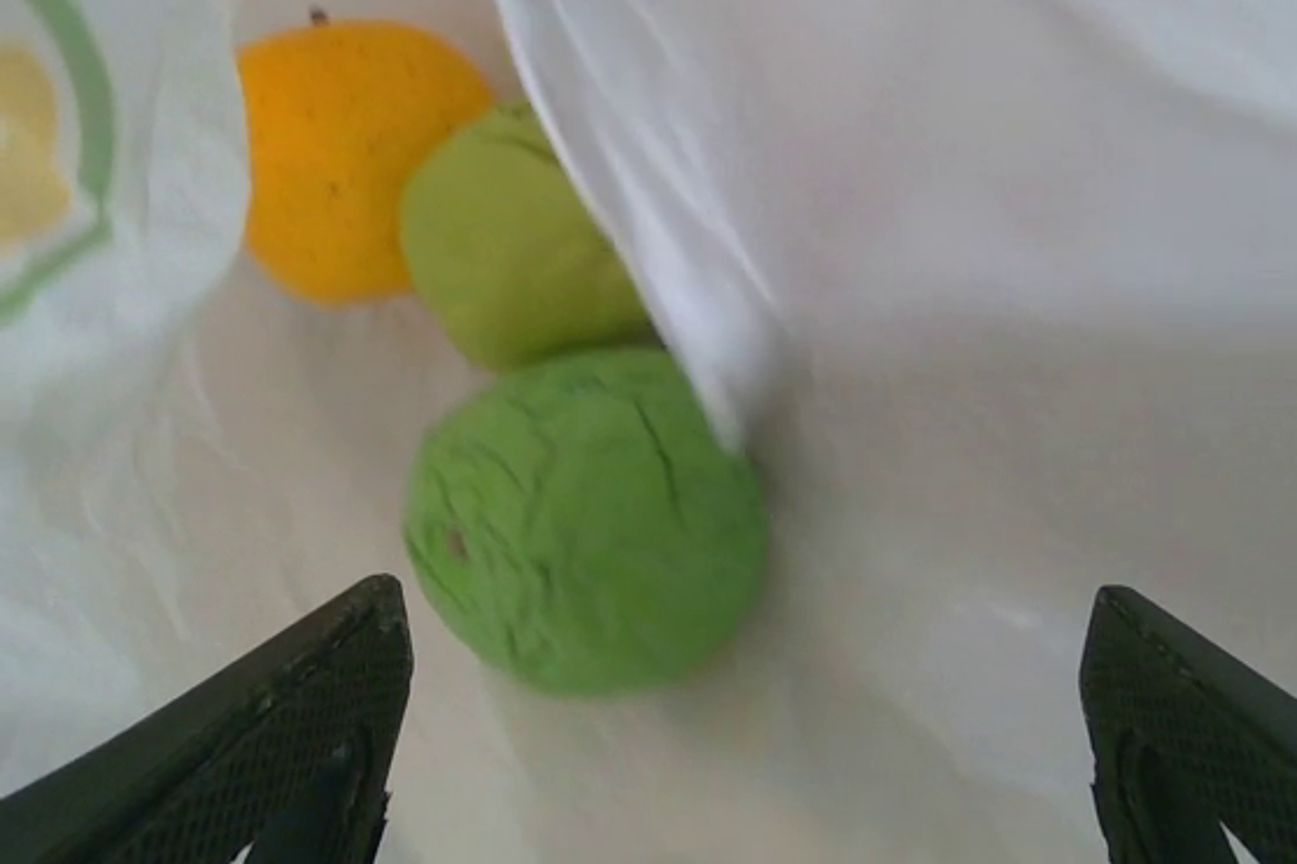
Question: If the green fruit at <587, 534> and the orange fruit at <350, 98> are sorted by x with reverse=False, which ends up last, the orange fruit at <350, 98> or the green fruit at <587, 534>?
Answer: the green fruit

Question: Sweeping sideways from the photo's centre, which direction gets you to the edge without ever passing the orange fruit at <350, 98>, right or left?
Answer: right

